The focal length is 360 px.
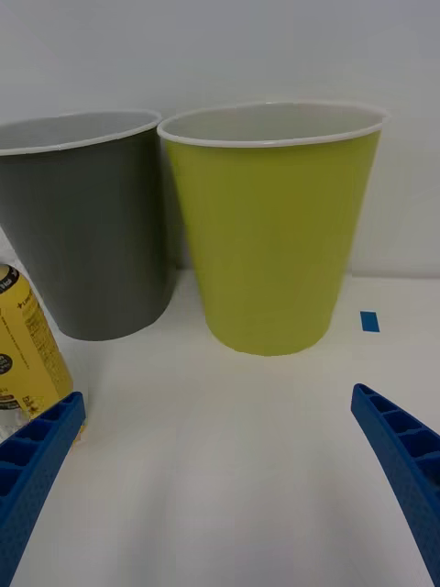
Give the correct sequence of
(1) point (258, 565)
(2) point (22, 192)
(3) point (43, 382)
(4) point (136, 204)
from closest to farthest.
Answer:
(1) point (258, 565) < (3) point (43, 382) < (2) point (22, 192) < (4) point (136, 204)

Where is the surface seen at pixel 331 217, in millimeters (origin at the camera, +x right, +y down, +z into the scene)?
(94, -64, 299)

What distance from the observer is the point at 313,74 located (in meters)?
0.379

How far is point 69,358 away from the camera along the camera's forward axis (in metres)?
0.414

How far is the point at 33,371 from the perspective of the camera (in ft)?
0.868

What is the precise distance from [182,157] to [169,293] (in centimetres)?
23.2

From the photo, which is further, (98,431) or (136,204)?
(136,204)

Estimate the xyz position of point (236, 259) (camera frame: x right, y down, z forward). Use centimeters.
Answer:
(1.6, -3.2, 32.7)

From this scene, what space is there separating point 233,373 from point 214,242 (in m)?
0.143

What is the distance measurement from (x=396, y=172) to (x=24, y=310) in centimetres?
41.9

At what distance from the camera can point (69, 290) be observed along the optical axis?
1.260 feet

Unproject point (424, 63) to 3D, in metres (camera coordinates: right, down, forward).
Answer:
(0.208, -0.232, 0.359)

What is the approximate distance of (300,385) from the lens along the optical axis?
0.362 m

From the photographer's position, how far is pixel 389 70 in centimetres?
36.6

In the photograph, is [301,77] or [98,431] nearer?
[98,431]

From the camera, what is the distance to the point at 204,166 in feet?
0.912

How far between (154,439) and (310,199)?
0.246 meters

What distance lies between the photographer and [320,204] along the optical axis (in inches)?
11.26

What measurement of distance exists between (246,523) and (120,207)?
29.0 cm

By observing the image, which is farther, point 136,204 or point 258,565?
point 136,204

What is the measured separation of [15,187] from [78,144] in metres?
0.068

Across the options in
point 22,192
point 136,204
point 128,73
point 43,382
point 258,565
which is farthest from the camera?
point 128,73

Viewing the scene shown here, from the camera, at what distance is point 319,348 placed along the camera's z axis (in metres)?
0.405
